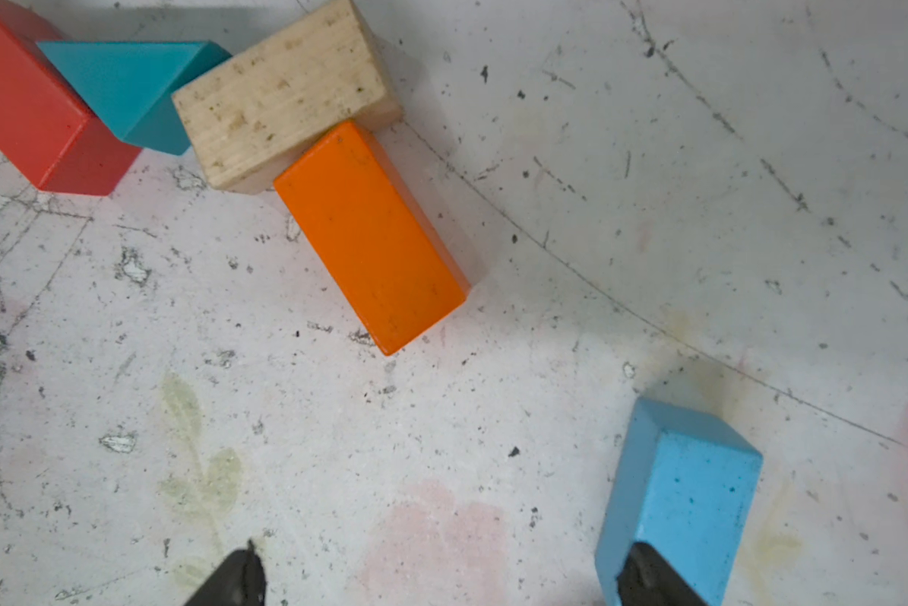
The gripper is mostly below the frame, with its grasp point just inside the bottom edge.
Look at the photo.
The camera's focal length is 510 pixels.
How far to the side of the end effector does the plain-wood block seen at (308,80) lie?
=> Left by 1.5 inches.
Determine, in the wrist camera frame, whether the TCP must shift up or down to point straight at the teal triangle.
=> Up.
What move do the gripper fingers need, in their own frame, to reach the orange block seen at (363,223)?
=> Left by 0.9 inches, up by 1.5 inches and forward by 3.0 inches.
Tell me whether the hand should shift up or down, as the wrist camera sees it, to point at the plain-wood block seen at (308,80).
=> Up.
How far do I shift left or right to line up with the teal triangle?
=> Left by 3.7 inches.
Along the tool's pointing axis, how far past the tip is the plain-wood block seen at (308,80)?
=> About 3.6 inches.
How far in the gripper's pointing direction does the teal triangle lie beyond the fingertips?
=> About 3.9 inches.
